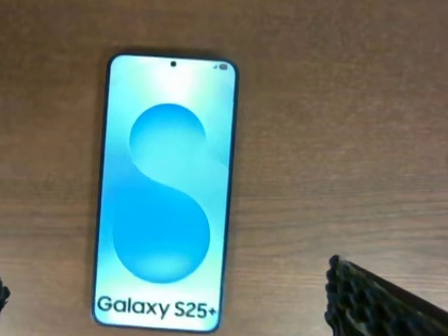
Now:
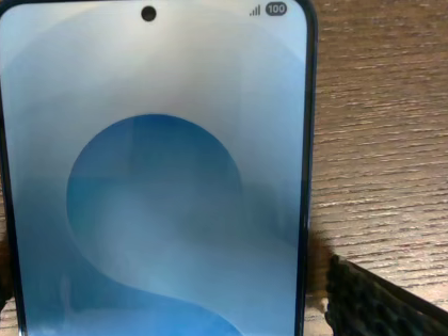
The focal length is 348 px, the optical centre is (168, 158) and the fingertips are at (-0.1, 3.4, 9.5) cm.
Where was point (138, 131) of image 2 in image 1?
[164, 110]
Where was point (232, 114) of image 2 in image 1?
[202, 107]
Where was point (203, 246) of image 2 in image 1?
[186, 162]
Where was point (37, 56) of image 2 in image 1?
[127, 76]
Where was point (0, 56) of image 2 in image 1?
[111, 75]
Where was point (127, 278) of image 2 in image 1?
[151, 174]
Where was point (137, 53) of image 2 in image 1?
[167, 79]
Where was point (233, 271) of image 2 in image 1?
[197, 174]
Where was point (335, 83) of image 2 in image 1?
[247, 101]
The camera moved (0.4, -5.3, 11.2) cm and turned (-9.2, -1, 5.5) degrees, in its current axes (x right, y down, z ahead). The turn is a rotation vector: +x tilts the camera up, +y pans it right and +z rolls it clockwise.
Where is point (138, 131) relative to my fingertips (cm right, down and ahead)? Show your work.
Match in image 1: (164, 110)
Lens distortion: small
Without the rotation = (164, 110) rotated by (9.2, 1, -5.5) degrees = (163, 52)
Shift in y = 52 - 131 = -79 px
Pixels from centre = 52 - 158 = -106 px
Depth = (focal length · move down - pixels from centre · move ahead) / shift = (348 · (-5.3) - (-106) · 11.2) / (-79) = (-1844.4 - (-1187.2)) / (-79) = -657.2 / (-79) = 8.3 cm
Right of the camera = (x - centre x) · depth / focal length = (138 - 168) · 8.3 / 348 = -0.7 cm
Down from the camera = (y - centre y) · depth / focal length = (131 - 158) · 8.3 / 348 = -0.6 cm
From the fingertips = (right, down, depth) - fingertips = (-0.7, -0.6, 8.3) - (-0.1, 3.4, 9.5) = (-0.6, -4.0, -1.2) cm
Would the fingertips close on that exact spot? no
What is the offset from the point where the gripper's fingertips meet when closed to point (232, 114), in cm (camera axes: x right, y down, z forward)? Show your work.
Match in image 1: (202, 107)
Lens distortion: small
Without the rotation = (202, 107) rotated by (9.2, 1, -5.5) degrees = (202, 44)
Shift in y = 44 - 114 = -70 px
Pixels from centre = 44 - 158 = -114 px
Depth = (focal length · move down - pixels from centre · move ahead) / shift = (348 · (-5.3) - (-114) · 11.2) / (-70) = (-1844.4 - (-1276.8)) / (-70) = -567.6 / (-70) = 8.1 cm
Right of the camera = (x - centre x) · depth / focal length = (232 - 168) · 8.1 / 348 = 1.5 cm
Down from the camera = (y - centre y) · depth / focal length = (114 - 158) · 8.1 / 348 = -1.0 cm
From the fingertips = (right, down, depth) - fingertips = (1.5, -1.0, 8.1) - (-0.1, 3.4, 9.5) = (1.6, -4.4, -1.4) cm
Would the fingertips close on that exact spot? no
